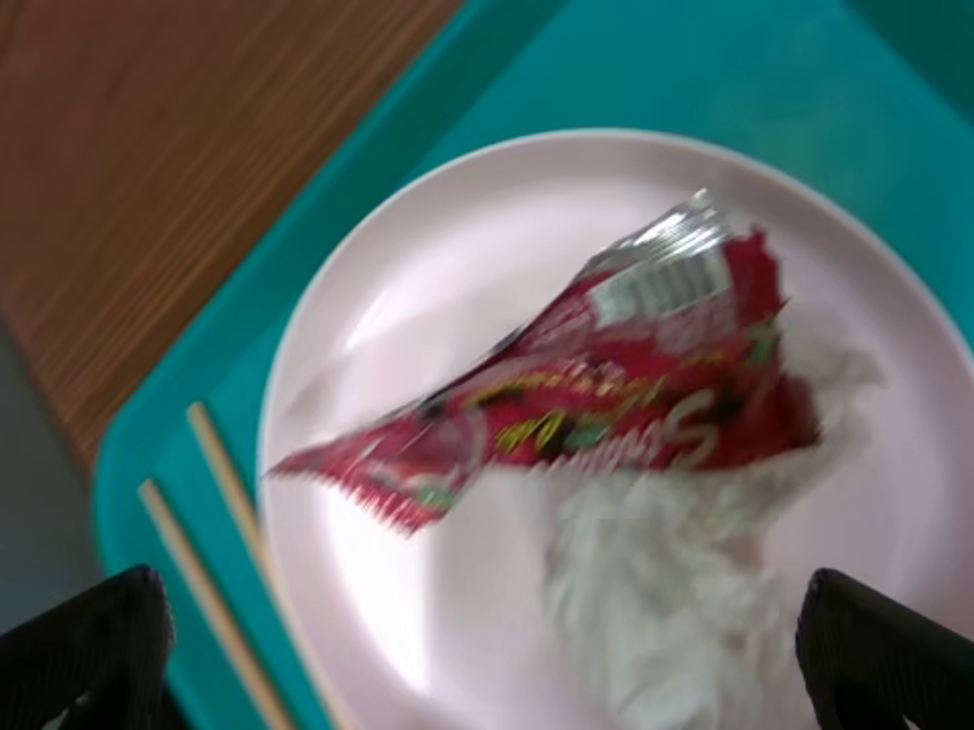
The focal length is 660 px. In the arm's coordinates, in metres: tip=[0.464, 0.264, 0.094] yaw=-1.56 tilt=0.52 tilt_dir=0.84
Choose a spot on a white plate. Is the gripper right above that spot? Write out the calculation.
White plate: at (431, 647)
Spot straight below the gripper: (608, 471)
Offset right in the image: about -0.053 m
Offset up in the image: about -0.061 m
Image right, in the arm's axes = (cos(yaw), sin(yaw)) = (cos(-1.56), sin(-1.56)) = (0.011, -1.000)
Image up, in the arm's axes = (-sin(yaw), cos(yaw)) = (1.000, 0.011)
Move = offset right * image right + offset up * image up = -0.053 * (0.011, -1.000) + (-0.061) * (1.000, 0.011) = (-0.062, 0.052) m
Target = tip + move = (0.464, 0.264) + (-0.062, 0.052) = (0.402, 0.316) m
Length of the move = sqrt((-0.062)^2 + 0.052^2) = 0.081 m
Lined up (within 0.02 m)? 0.081 >= 0.02, so no
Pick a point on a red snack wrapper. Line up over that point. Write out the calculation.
Red snack wrapper: at (638, 384)
Spot straight below the gripper: (608, 471)
Offset right in the image: about 0.011 m
Offset up in the image: about 0.026 m
Image right, in the arm's axes = (cos(yaw), sin(yaw)) = (cos(-1.56), sin(-1.56)) = (0.011, -1.000)
Image up, in the arm's axes = (-sin(yaw), cos(yaw)) = (1.000, 0.011)
Move = offset right * image right + offset up * image up = 0.011 * (0.011, -1.000) + 0.026 * (1.000, 0.011) = (0.026, -0.011) m
Target = tip + move = (0.464, 0.264) + (0.026, -0.011) = (0.490, 0.253) m
Length of the move = sqrt(0.026^2 + (-0.011)^2) = 0.028 m
Lined up before the move (within 0.02 m)? 0.028 >= 0.02, so no
